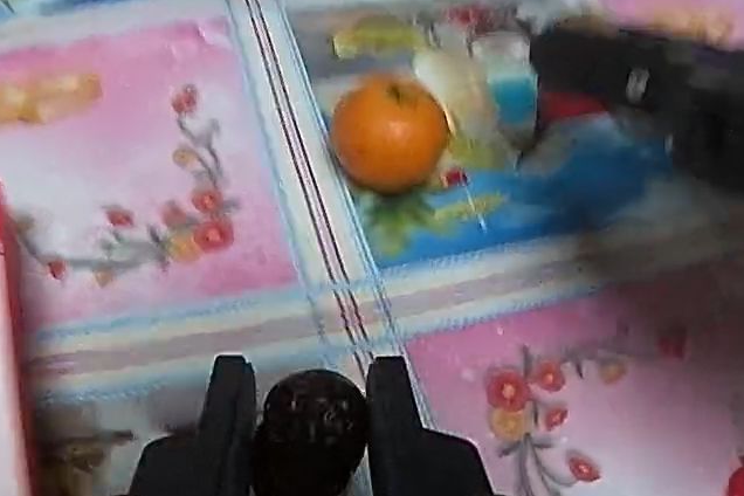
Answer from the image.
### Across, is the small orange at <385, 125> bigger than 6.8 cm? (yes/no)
No

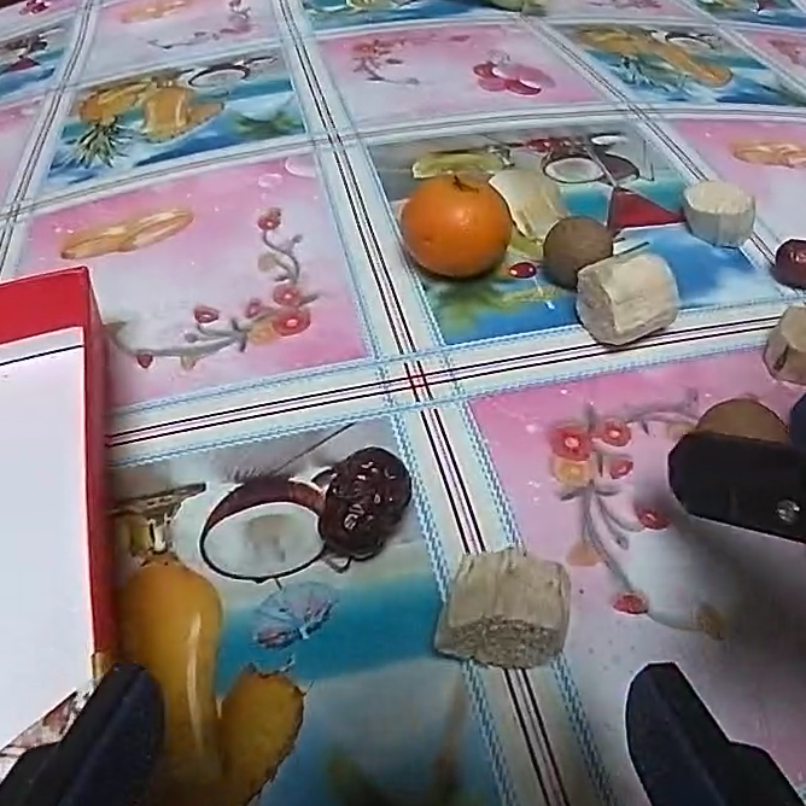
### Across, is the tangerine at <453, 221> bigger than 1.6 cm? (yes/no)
Yes

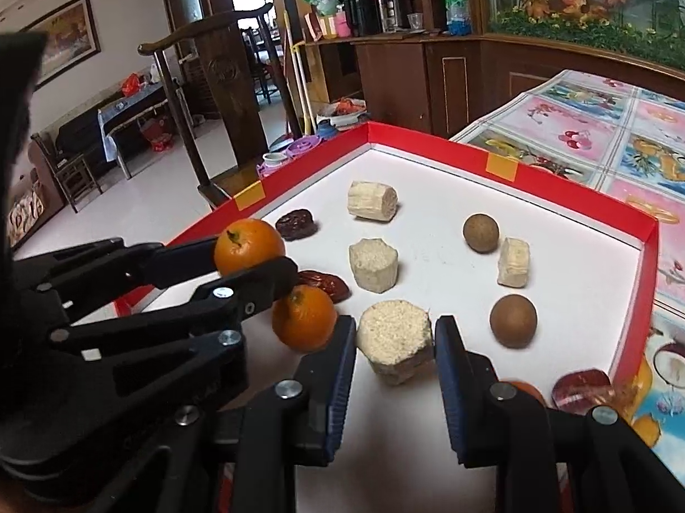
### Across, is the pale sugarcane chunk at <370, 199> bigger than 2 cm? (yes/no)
Yes

